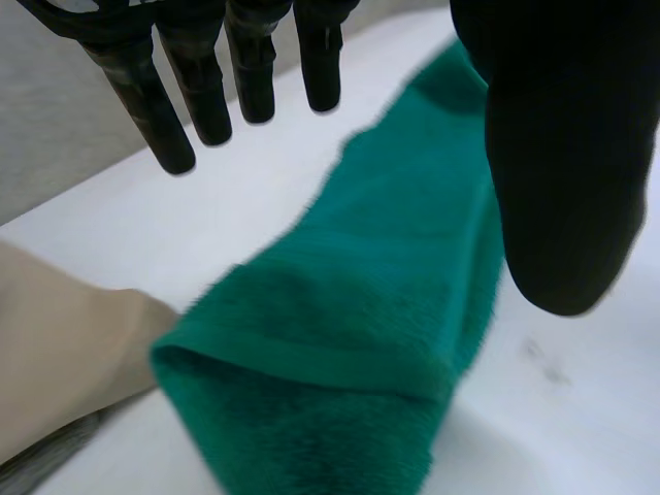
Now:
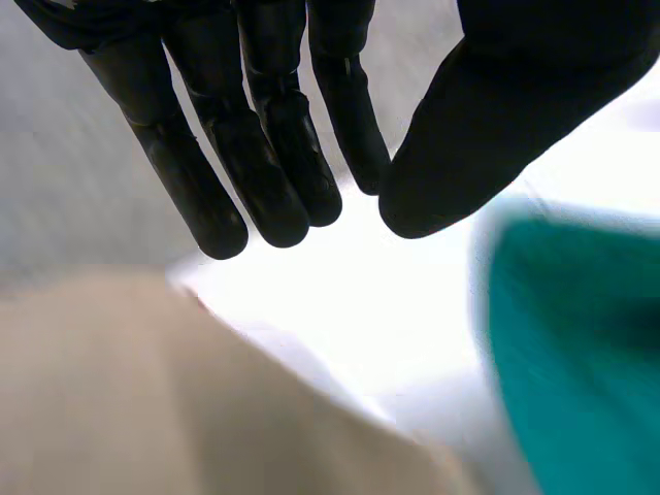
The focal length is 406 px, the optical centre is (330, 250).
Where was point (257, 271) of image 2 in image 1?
[93, 217]
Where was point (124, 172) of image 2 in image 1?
out of view
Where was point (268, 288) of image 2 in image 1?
[99, 229]
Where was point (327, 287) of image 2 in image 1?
[149, 220]
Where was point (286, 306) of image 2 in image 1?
[109, 241]
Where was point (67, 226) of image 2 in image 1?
out of view
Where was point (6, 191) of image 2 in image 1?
out of view
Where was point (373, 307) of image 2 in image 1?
[181, 231]
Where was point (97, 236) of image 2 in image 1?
out of view
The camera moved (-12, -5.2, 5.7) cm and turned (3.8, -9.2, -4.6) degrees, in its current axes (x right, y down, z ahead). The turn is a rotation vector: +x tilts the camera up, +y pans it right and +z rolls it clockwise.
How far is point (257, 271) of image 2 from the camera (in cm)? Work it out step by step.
Match in image 1: (93, 217)
Lens distortion: small
Without the rotation = (93, 217) rotated by (-3.8, 9.2, 4.6) degrees = (176, 231)
Disparity in x = 176 - 257 = -81 px
Pixels from centre = 176 - 330 = -154 px
Depth = (focal length * move right - pixels from centre * move ahead) / disparity = (406 * (-12) - (-154) * 5.7) / (-81) = (-4872 - (-877.8)) / (-81) = -3994.2 / (-81) = 49.3 cm
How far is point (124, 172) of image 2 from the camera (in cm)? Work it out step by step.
Match in image 1: out of view, so can't triangulate
Estimated depth: about 53.1 cm
